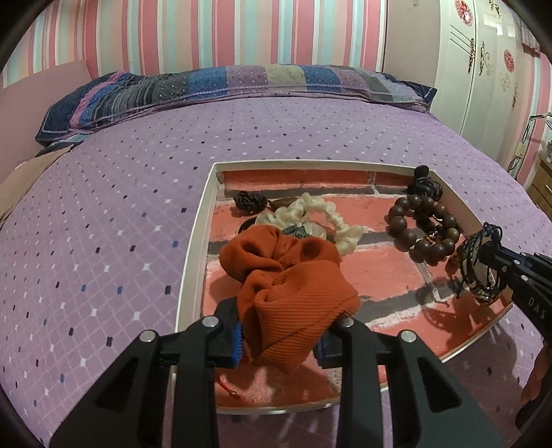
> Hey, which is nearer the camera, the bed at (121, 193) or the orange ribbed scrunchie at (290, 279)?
The orange ribbed scrunchie is in front.
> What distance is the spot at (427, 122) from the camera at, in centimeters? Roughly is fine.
71 cm from the camera.
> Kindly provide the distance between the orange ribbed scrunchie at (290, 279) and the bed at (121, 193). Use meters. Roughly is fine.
My estimate is 0.30 m.
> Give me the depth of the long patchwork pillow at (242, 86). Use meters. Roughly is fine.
Roughly 0.71 m from the viewpoint.
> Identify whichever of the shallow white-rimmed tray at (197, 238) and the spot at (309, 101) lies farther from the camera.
It would be the spot at (309, 101).
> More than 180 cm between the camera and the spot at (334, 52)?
No.
